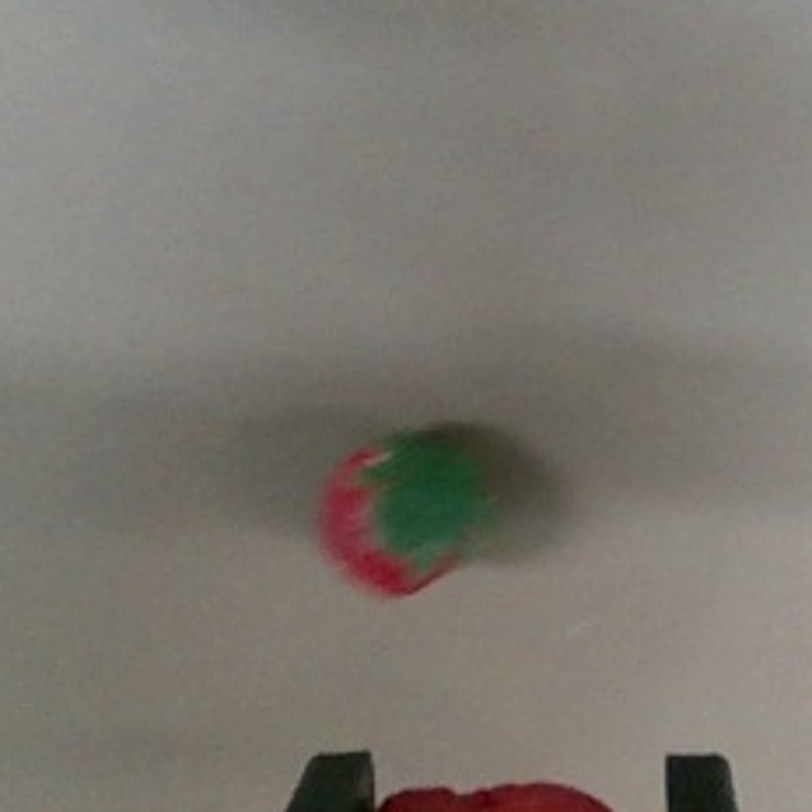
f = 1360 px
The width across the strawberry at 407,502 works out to 3.7 centimeters.
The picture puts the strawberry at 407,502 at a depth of 26.8 centimeters.
